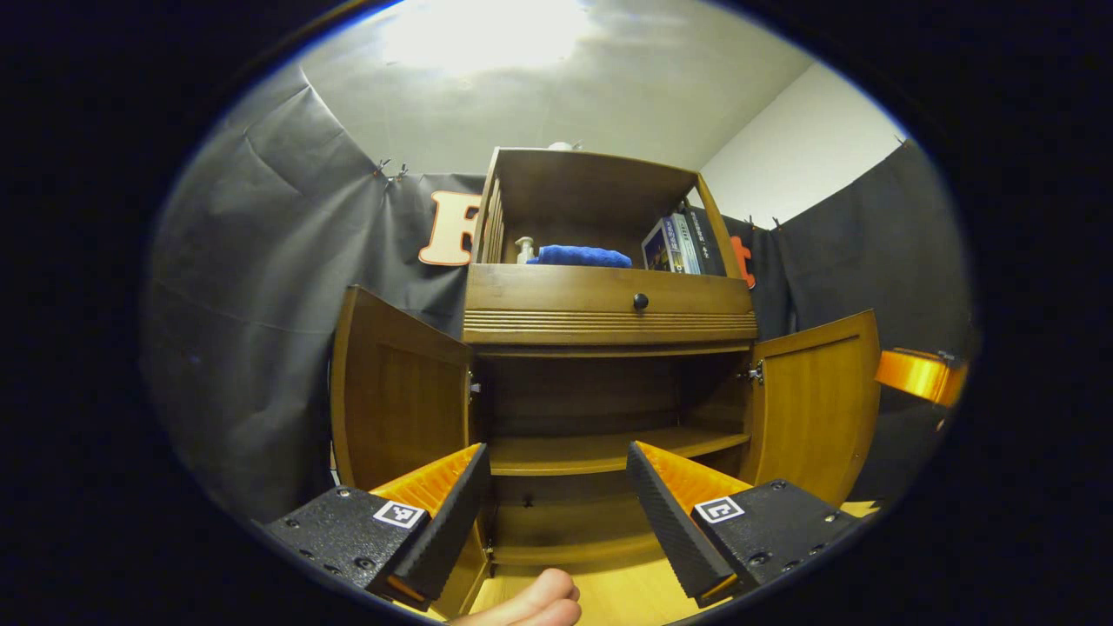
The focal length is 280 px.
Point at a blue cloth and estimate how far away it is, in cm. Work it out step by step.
Location: (558, 255)
Edge pixels: (539, 254), (630, 258)
Size in the image = √((630 - 539)² + (258 - 254)²) = 91 px
True size ≈ 16.7 cm
Distance = focal length · true size / size in the image = 280 · 16.7 / 91 = 51.4 cm
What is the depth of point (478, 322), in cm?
39.9
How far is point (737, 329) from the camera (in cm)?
44.3
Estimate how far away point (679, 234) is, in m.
0.637
